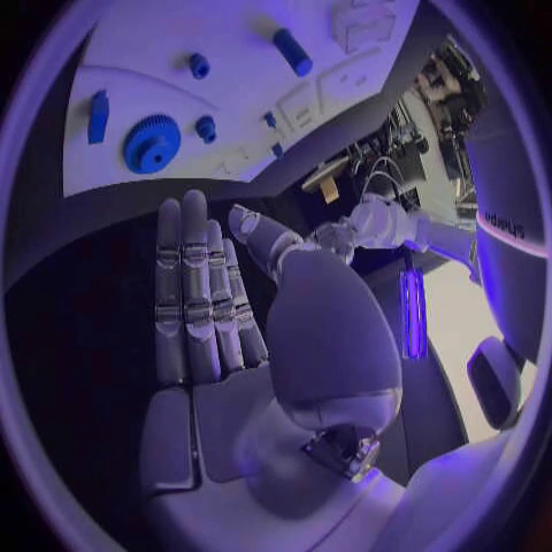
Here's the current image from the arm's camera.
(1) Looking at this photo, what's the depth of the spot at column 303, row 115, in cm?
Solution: 21.1
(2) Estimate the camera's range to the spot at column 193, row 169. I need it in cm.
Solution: 20.5
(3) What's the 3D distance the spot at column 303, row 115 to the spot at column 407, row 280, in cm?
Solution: 79.7
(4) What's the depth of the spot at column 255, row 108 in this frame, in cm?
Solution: 16.0
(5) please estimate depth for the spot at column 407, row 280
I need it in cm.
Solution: 61.8
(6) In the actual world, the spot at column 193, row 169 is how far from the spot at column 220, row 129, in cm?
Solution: 7.3
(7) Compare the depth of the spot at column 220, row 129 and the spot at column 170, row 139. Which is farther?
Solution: spot at column 220, row 129
